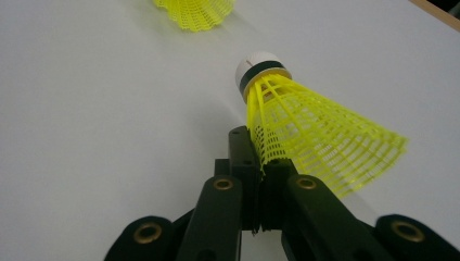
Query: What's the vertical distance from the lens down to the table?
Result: around 5.0 in
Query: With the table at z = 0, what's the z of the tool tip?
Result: around 1.2 in
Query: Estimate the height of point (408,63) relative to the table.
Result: around 0.0 in
